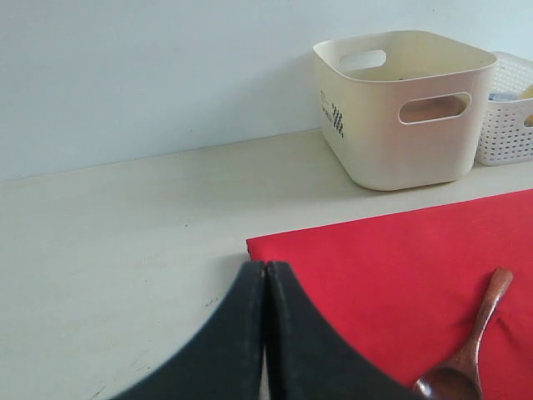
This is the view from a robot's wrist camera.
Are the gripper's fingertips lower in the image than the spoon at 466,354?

No.

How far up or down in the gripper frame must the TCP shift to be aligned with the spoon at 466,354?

Roughly 14.6 cm down.

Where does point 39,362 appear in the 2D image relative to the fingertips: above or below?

Point 39,362 appears below the fingertips in the 2D image.

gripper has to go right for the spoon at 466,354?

yes

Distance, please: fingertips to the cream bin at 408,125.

About 38.2 cm straight-line.

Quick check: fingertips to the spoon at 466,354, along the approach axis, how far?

About 13.1 cm, forward only.

